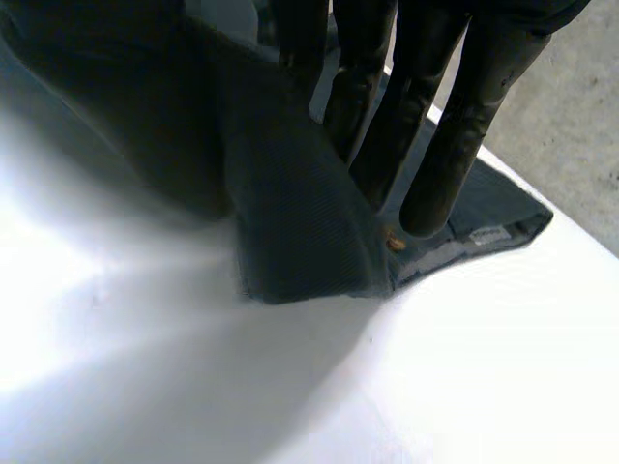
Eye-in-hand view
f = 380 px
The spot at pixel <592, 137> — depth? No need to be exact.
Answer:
53 cm
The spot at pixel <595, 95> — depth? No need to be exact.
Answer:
52 cm
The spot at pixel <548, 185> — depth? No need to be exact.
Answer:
57 cm
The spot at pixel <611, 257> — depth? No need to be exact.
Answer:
50 cm
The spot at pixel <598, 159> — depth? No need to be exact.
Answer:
53 cm
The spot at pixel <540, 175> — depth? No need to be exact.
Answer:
58 cm
